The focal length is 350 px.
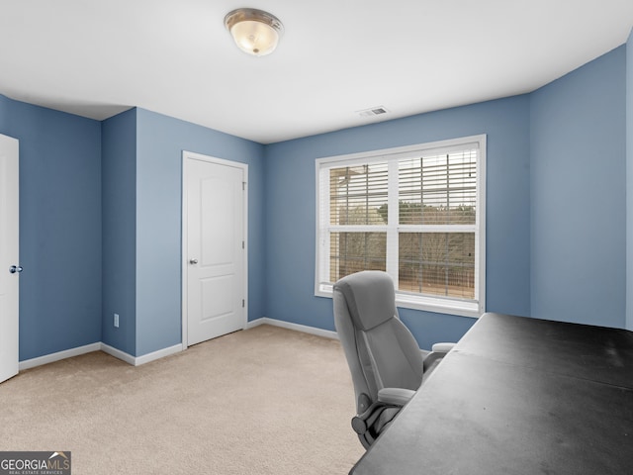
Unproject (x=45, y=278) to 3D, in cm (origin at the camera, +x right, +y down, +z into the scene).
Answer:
(-268, 41, 346)

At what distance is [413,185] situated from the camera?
3746 millimetres

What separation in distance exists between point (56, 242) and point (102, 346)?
4.00 ft

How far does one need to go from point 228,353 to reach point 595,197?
11.5ft

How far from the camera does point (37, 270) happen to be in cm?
339

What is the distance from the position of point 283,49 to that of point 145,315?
2.79m

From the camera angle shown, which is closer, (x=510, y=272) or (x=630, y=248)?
(x=630, y=248)

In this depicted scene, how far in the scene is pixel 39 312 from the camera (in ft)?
11.2

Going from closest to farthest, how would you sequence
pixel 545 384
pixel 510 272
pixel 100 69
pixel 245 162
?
1. pixel 545 384
2. pixel 100 69
3. pixel 510 272
4. pixel 245 162

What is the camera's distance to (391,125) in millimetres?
3822

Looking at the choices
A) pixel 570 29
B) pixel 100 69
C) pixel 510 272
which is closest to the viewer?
pixel 570 29

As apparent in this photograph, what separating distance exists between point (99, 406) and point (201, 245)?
6.17ft

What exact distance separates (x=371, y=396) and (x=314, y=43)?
6.86ft

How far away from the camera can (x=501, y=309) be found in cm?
322

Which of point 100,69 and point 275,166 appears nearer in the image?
point 100,69

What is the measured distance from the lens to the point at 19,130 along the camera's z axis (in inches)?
127

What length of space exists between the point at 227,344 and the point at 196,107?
259 centimetres

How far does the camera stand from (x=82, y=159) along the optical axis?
3.70m

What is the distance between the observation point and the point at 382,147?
3.89 m

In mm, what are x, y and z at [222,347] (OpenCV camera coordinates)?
(-1061, 1239, 3920)

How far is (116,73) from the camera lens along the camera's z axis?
2.70 meters

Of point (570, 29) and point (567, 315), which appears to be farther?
point (567, 315)

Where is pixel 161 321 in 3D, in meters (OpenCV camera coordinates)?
(-1.62, 0.88, 3.66)
